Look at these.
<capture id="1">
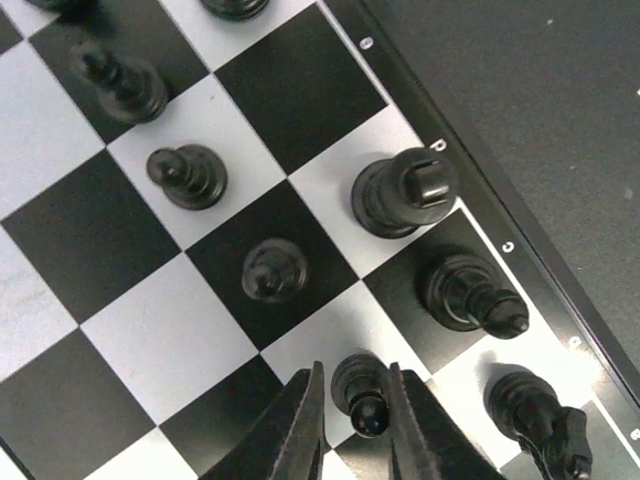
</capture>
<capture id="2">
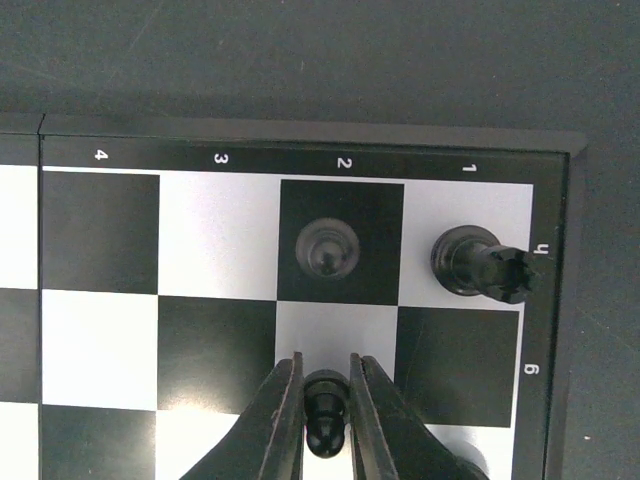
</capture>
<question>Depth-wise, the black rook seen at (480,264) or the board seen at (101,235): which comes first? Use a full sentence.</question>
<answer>Of the black rook seen at (480,264) and the board seen at (101,235), the one in front from the camera's view is the black rook.</answer>
